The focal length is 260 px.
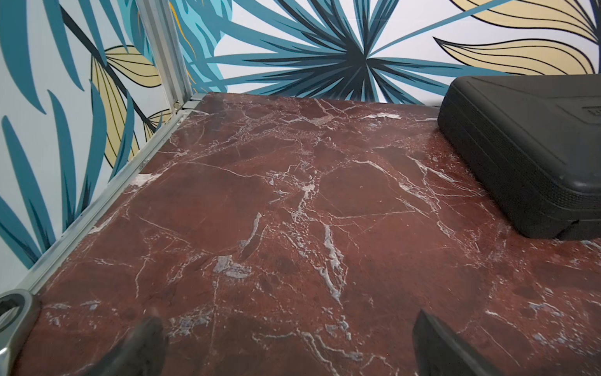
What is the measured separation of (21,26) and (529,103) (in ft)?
1.609

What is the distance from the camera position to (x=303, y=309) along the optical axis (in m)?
0.192

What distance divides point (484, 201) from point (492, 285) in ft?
0.293

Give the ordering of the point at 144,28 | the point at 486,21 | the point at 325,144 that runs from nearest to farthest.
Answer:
the point at 325,144
the point at 486,21
the point at 144,28

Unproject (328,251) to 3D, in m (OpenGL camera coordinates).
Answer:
(0.023, -0.050, -0.225)

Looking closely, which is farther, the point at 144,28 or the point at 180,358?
the point at 144,28

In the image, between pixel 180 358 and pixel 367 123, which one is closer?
pixel 180 358

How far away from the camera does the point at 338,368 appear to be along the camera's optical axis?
0.167 metres

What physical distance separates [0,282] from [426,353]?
1.162 ft

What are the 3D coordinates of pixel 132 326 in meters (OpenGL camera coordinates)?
(-0.117, -0.089, -0.180)

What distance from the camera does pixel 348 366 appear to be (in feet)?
0.553

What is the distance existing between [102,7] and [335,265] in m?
0.393

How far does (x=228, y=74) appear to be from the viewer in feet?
1.432

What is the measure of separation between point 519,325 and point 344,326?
0.119m

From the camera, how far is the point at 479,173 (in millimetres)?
280

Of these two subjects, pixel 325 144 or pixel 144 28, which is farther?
pixel 144 28

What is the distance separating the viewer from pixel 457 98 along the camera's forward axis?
30.7 cm

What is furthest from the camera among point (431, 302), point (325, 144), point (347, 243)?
point (325, 144)

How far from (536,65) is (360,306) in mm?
424

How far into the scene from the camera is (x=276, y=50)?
1.325 feet

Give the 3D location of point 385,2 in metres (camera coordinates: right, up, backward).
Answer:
(0.115, 0.235, -0.352)

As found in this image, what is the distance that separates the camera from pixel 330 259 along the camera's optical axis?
0.719 feet

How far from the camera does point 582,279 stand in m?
0.213
